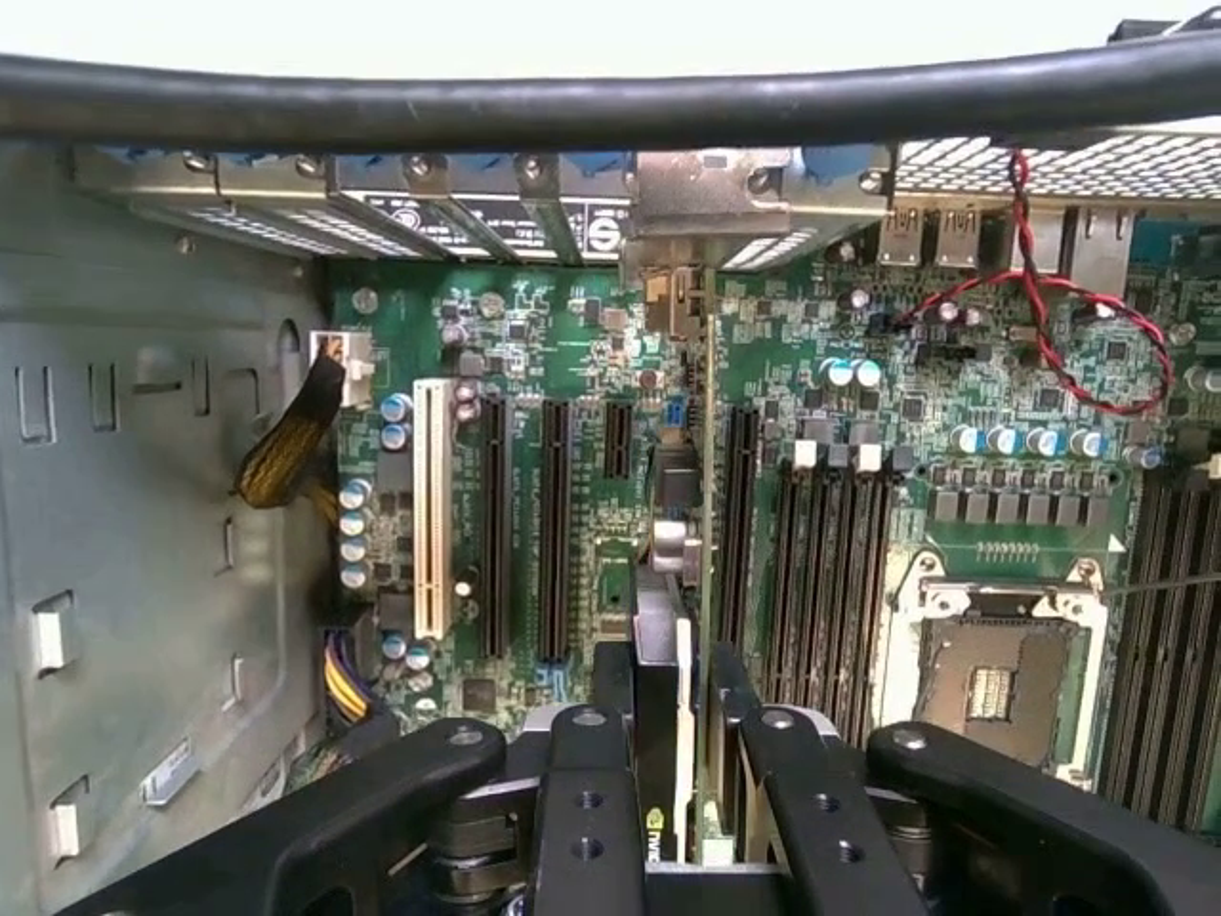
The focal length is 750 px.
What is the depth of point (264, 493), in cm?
19.1
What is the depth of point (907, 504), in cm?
25.6
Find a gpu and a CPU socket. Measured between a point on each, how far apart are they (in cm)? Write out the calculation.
Gpu: at (666, 575), depth ≈ 15.9 cm
CPU socket: at (993, 689), depth ≈ 26.4 cm
Difference across the image ≈ 13.6 cm
Depth difference = 26.4 - 15.9 = 10.5 cm
Total distance = √(difference across the image² + depth difference²) = √(13.6² + 10.5²) = 17.2 cm
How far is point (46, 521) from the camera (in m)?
0.135
